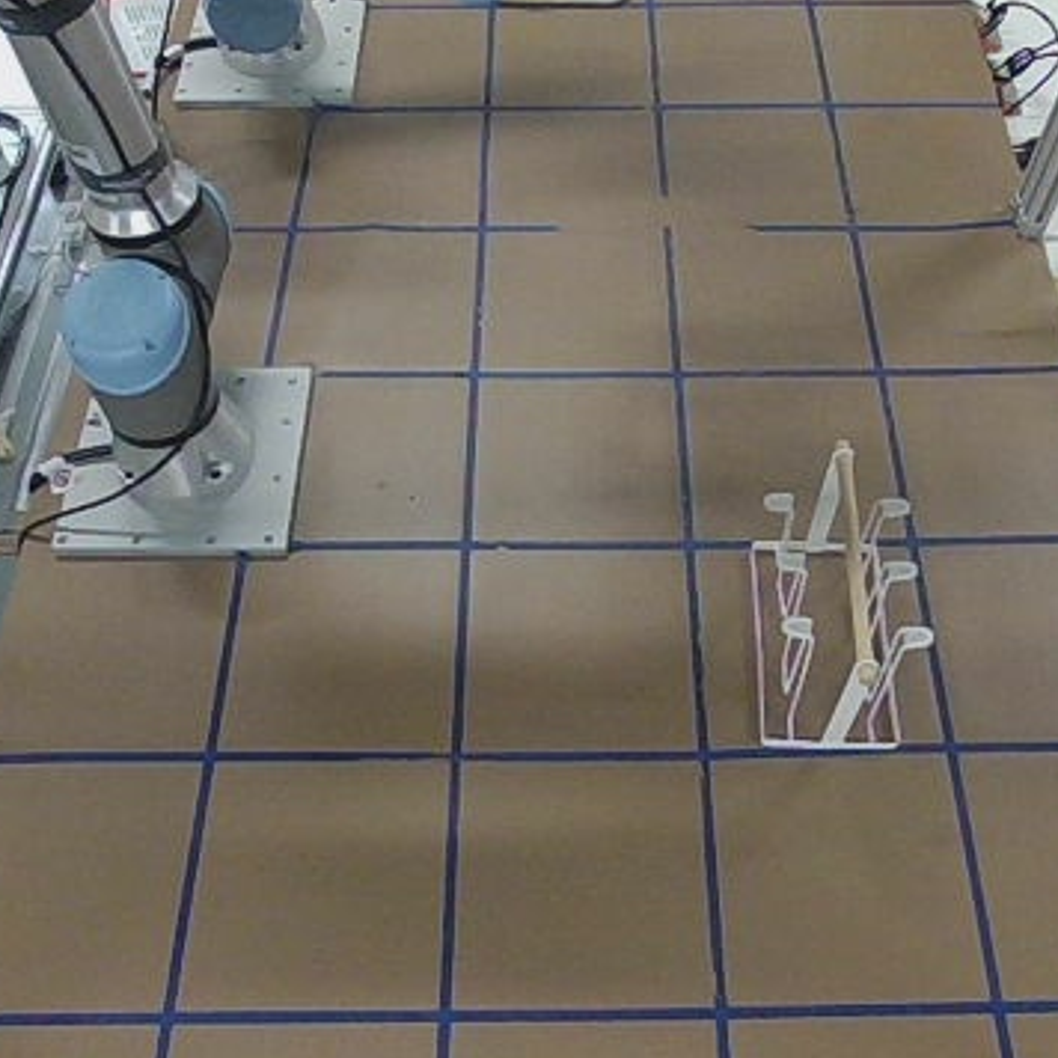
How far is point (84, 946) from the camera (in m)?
0.977
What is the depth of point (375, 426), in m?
1.264
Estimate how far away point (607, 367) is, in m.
1.308
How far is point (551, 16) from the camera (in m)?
1.643
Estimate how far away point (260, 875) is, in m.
1.007
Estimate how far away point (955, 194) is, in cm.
144.9
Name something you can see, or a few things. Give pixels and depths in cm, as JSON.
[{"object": "white wire cup rack", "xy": [830, 646], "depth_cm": 111.5}]
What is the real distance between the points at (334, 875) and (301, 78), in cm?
114.5
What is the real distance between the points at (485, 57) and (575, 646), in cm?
96.6
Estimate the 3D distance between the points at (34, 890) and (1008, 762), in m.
0.919
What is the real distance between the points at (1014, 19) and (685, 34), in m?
0.560
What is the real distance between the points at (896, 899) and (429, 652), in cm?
50.4
